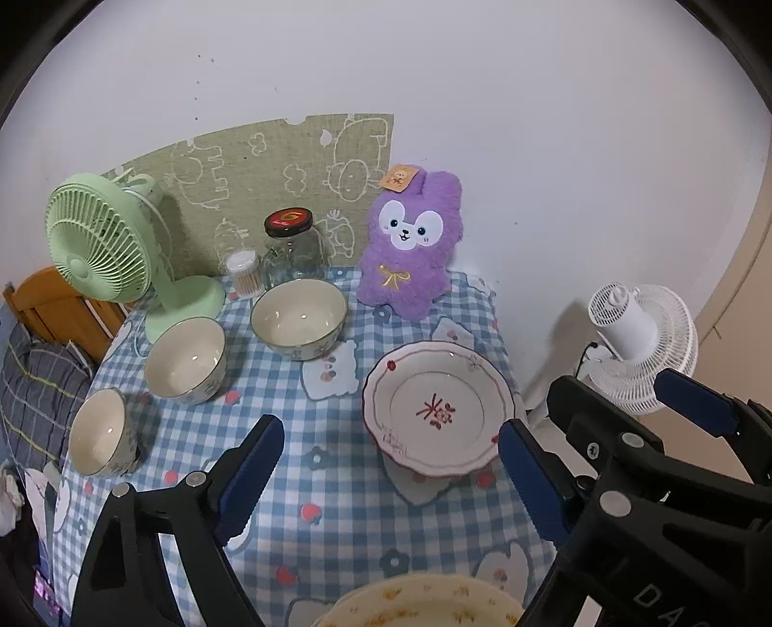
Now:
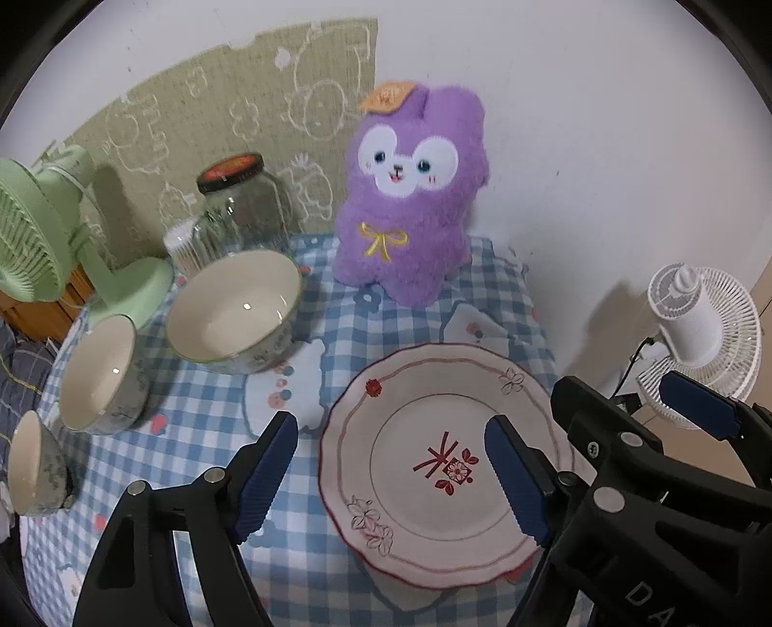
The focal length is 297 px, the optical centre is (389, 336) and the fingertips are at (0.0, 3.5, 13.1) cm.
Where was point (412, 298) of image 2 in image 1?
[411, 314]
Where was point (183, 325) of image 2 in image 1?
[262, 326]
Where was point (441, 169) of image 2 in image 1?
[432, 233]
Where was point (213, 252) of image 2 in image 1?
[266, 276]
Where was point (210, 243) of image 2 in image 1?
[266, 270]
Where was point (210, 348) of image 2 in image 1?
[280, 342]
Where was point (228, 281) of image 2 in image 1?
[290, 298]
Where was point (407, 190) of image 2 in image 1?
[411, 246]
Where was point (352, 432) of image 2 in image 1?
[380, 390]
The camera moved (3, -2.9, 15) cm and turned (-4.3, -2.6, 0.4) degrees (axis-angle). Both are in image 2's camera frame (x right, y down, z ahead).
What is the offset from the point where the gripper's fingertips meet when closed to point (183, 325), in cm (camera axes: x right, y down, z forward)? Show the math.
In image 1: (262, 326)
Lens distortion: too large to triangulate
Estimated depth ≈ 21.0 cm
Right of the camera ≈ -17.7 cm
Down from the camera ≈ -1.0 cm
Offset = (right, down, depth) - fingertips = (-17.7, -1.0, 21.0) - (0.0, 3.5, 13.1) = (-17.7, -4.5, 7.9) cm
Between the fingers? no
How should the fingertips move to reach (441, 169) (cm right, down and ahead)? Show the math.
In image 1: (432, 233)
Lens distortion: too large to triangulate
Estimated depth ≈ 21.5 cm
Right of the camera ≈ 4.3 cm
Down from the camera ≈ -13.9 cm
Offset = (right, down, depth) - fingertips = (4.3, -13.9, 21.5) - (0.0, 3.5, 13.1) = (4.3, -17.4, 8.4) cm
Between the fingers? no
